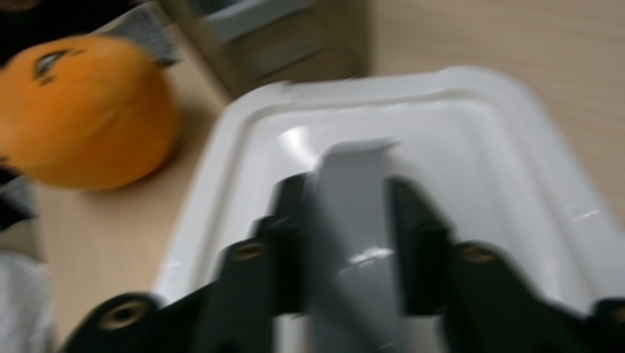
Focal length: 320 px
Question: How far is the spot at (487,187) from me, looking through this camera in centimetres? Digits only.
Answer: 13.4

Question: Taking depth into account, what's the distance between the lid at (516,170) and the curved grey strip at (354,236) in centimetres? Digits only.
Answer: 9.7

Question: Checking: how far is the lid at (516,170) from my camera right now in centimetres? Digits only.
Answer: 13.7

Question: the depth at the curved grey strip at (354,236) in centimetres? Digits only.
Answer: 8.0

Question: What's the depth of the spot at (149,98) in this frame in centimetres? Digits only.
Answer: 22.7

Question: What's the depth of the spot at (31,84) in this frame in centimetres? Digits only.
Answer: 20.2

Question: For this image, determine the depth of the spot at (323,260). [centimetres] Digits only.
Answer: 7.9

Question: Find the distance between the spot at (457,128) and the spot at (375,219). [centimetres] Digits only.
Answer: 11.0

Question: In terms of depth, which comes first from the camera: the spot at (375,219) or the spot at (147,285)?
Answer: spot at (375,219)

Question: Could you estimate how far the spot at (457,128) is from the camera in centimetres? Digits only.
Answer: 16.6

